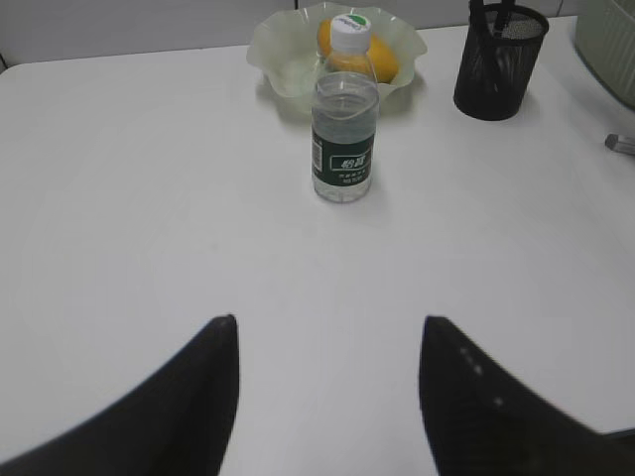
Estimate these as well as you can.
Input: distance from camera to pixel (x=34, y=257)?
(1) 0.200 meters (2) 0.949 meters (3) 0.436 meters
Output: 3
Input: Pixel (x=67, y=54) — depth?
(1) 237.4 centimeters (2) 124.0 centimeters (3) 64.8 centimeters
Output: 3
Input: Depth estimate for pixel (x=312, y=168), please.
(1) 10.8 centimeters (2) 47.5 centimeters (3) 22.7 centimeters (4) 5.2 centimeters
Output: 2
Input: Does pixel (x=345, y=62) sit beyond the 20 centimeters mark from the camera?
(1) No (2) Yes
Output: 2
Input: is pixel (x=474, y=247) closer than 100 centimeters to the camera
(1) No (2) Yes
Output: 2
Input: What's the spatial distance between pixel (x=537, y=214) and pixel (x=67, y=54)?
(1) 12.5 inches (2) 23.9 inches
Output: 2
